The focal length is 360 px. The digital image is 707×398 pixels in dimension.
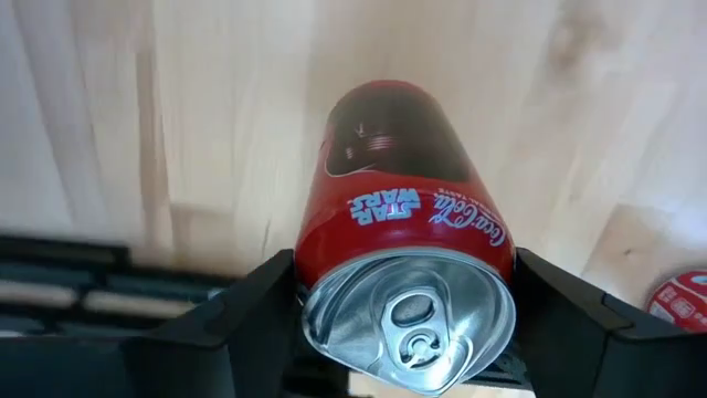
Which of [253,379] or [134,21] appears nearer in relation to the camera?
[253,379]

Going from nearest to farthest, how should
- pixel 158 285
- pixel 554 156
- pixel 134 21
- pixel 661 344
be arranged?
pixel 661 344, pixel 134 21, pixel 554 156, pixel 158 285

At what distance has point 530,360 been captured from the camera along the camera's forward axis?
0.080 m

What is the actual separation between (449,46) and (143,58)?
193mm

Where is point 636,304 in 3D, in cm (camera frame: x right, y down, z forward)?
(25.2, 9.1, 31.8)

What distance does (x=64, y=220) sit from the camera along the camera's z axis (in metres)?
0.277

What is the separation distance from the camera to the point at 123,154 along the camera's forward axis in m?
0.252

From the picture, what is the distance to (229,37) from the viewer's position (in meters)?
0.219

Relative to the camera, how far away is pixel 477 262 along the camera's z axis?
0.080m

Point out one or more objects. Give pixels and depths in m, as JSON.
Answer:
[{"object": "red Coca-Cola can", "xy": [403, 210], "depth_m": 0.079}]

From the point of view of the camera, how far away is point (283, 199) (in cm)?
26.9

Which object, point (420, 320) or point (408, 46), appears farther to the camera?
point (408, 46)

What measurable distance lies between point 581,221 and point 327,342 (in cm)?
26.5

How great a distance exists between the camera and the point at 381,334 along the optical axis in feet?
0.279

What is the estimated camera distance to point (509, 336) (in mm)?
88

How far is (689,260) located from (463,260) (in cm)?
33.7

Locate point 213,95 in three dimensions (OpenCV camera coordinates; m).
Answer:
(-0.094, -0.071, 0.235)

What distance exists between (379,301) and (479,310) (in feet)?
0.080
